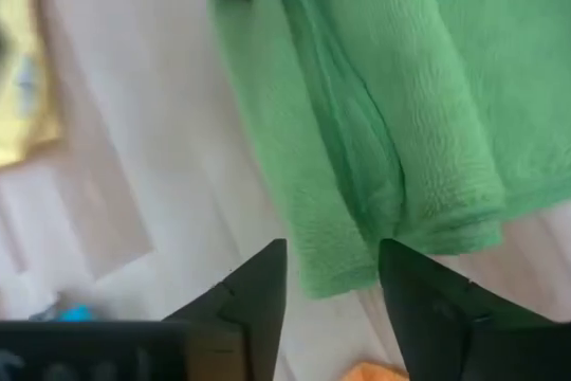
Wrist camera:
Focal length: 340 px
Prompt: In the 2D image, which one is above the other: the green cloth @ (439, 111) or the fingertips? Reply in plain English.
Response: The green cloth @ (439, 111) appears above the fingertips in the 2D image.

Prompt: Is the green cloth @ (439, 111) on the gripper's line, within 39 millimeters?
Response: no

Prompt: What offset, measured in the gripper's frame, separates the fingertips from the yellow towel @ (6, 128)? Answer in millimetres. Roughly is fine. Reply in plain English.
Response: To get to the yellow towel @ (6, 128): 181 millimeters left, 21 millimeters up and 102 millimeters forward.

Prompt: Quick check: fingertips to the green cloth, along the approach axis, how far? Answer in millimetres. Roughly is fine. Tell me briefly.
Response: 12 millimeters in the pointing direction.

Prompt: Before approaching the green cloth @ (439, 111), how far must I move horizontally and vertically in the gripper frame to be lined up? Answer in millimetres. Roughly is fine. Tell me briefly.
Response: You'd move 33 millimeters right and 42 millimeters up.

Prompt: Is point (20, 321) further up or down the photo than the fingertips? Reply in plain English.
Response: Point (20, 321) is further down in the photo.

